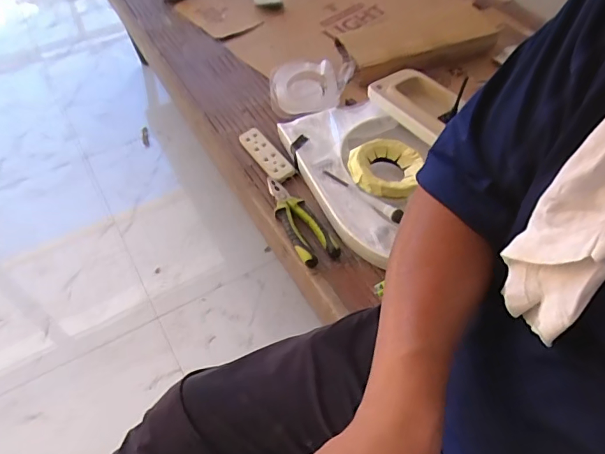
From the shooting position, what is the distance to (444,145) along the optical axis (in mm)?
380

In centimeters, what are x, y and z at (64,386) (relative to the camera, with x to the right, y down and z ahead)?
(-49.7, 33.1, 94.7)

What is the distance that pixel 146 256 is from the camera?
1.154m

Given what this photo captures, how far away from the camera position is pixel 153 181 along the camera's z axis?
133.5 centimetres

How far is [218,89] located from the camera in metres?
1.029

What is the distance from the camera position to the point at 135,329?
3.408 ft

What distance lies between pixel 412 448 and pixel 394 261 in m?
0.141

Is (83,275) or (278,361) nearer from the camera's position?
(278,361)

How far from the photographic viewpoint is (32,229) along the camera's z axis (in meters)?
1.279

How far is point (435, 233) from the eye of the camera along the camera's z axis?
1.159 ft

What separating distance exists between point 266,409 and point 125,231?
2.807 feet

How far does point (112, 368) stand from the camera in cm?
96.2

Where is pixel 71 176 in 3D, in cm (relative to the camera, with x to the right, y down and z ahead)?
(-72.3, -15.7, 142.4)

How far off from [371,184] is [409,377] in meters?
0.497

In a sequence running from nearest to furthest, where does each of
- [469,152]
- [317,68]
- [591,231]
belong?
[591,231] < [469,152] < [317,68]

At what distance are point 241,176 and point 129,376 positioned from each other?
0.481 m

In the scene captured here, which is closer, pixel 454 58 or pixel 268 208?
pixel 268 208

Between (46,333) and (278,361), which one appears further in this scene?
(46,333)

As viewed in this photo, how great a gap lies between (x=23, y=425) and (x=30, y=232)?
571mm

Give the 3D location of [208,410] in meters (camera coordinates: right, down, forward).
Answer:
(-0.100, 0.194, 0.481)

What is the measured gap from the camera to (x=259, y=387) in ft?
1.601

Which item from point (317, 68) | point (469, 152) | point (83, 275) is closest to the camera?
point (469, 152)

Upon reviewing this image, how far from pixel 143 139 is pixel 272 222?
2.752 ft
